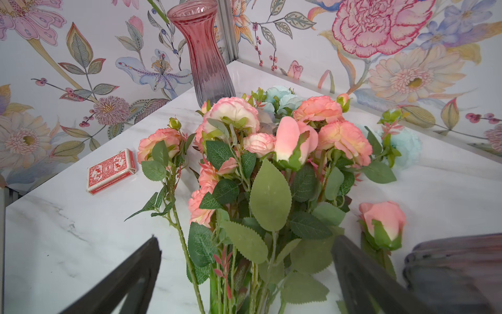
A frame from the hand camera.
Operator: sideways offset the red card box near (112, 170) vs gripper
Use cm. Use signs: + is left.
Robot: 29.1
Operator: What's the remaining forward stroke to the vase near (192, 15)? Use cm.
Robot: 31.1
Operator: Need to align with the vase near (192, 15): what's my horizontal and vertical correction? Use cm. Positive means left and down.
Robot: 9.6, -14.8
Operator: Exercise: find the lateral displacement from the fingertips to the coral rose near (340, 135). Use cm. Count left as positive.
Robot: -12.8
